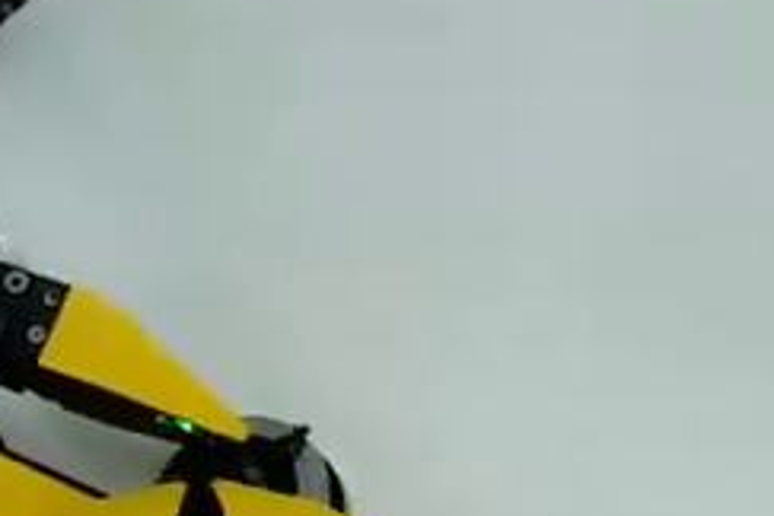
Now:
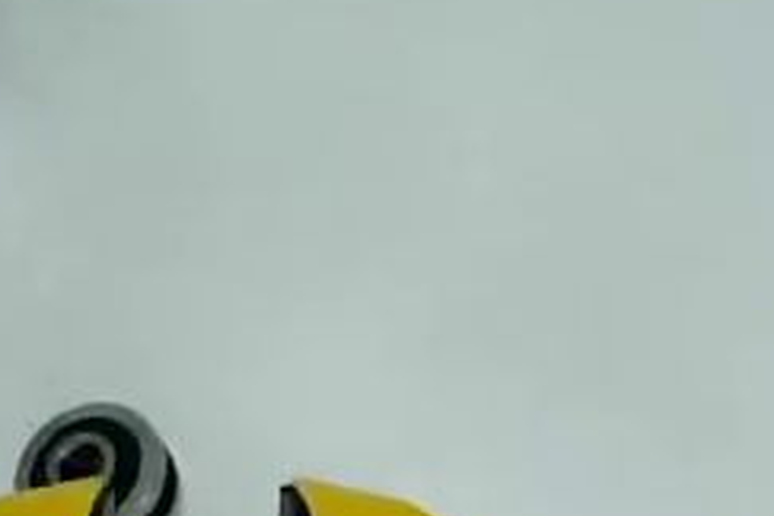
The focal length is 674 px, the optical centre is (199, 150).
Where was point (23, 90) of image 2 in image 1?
[89, 108]
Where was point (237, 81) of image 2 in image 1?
[309, 43]
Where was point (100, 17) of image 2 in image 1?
[153, 19]
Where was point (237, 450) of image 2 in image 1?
[395, 441]
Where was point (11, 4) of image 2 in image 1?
[61, 30]
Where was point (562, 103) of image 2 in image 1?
out of view
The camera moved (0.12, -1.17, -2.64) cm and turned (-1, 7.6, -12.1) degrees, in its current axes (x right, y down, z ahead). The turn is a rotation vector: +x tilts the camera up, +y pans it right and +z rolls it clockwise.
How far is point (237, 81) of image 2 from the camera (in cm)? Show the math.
Match in image 1: (309, 43)
Lens distortion: small
Corrected for the turn = (309, 43) rotated by (1, -7.6, 12.1) degrees = (240, 48)
Shift in y = 48 − 81 = -33 px
Pixels from centre = 48 − 150 = -102 px
Depth = (focal length × move down − pixels from centre × move ahead) ÷ shift = (674 × (-1.17) − (-102) × (-2.64)) ÷ (-33) = (-788.58 − 269.28) ÷ (-33) = -1057.86 ÷ (-33) = 32.1 cm
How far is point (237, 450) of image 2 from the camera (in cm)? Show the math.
Match in image 1: (395, 441)
Lens distortion: too large to triangulate
Estimated depth ≈ 17.0 cm
